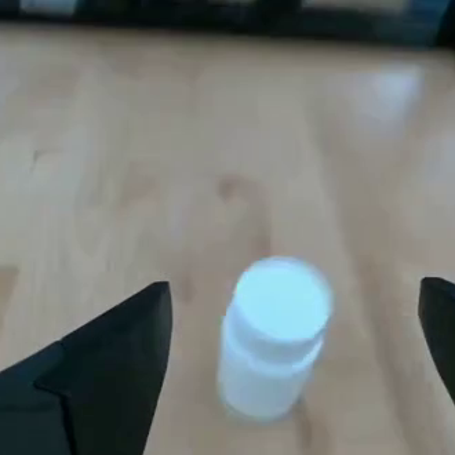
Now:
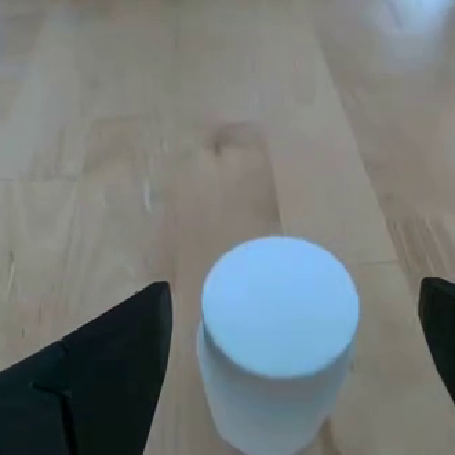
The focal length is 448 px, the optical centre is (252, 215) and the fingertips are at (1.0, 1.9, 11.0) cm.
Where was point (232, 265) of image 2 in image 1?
[253, 282]
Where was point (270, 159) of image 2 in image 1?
[266, 207]
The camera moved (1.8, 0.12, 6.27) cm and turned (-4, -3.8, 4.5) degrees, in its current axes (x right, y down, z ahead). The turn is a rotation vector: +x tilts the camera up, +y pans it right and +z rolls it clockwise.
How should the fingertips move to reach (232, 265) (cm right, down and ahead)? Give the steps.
Same point in image 1: (253, 282)
Lens distortion: small
Without the rotation = (253, 282) rotated by (4, 3.8, -4.5) degrees = (287, 249)
Parallax in x = 287 − 232 = 55 px
Pixels from centre = 287 − 252 = 35 px
Depth = (focal length × move right − pixels from centre × move ahead) / parallax = (448 × 1.8 − 35 × 6.27) / 55 = (806.4 − 219.45) / 55 = 586.95 / 55 = 10.7 cm
Right of the camera = (x − centre x) × depth / focal length = (232 − 252) × 10.7 / 448 = -0.5 cm
Down from the camera = (y − centre y) × depth / focal length = (265 − 215) × 10.7 / 448 = 1.2 cm
From the fingertips = (right, down, depth) − fingertips = (-0.5, 1.2, 10.7) − (1.0, 1.9, 11.0) = (-1.5, -0.7, -0.3) cm
If I closed now, would that point be between the fingertips? yes
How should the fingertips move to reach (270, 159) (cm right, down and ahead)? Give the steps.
Same point in image 1: (266, 207)
Lens distortion: small
Without the rotation = (266, 207) rotated by (4, 3.8, -4.5) degrees = (294, 173)
Parallax in x = 294 − 270 = 24 px
Pixels from centre = 294 − 252 = 42 px
Depth = (focal length × move right − pixels from centre × move ahead) / parallax = (448 × 1.8 − 42 × 6.27) / 24 = (806.4 − 263.34) / 24 = 543.06 / 24 = 22.6 cm
Right of the camera = (x − centre x) × depth / focal length = (270 − 252) × 22.6 / 448 = 0.9 cm
Down from the camera = (y − centre y) × depth / focal length = (159 − 215) × 22.6 / 448 = -2.8 cm
From the fingertips = (right, down, depth) − fingertips = (0.9, -2.8, 22.6) − (1.0, 1.9, 11.0) = (-0.1, -4.7, 11.6) cm
If I closed now, would that point be between the fingertips? no
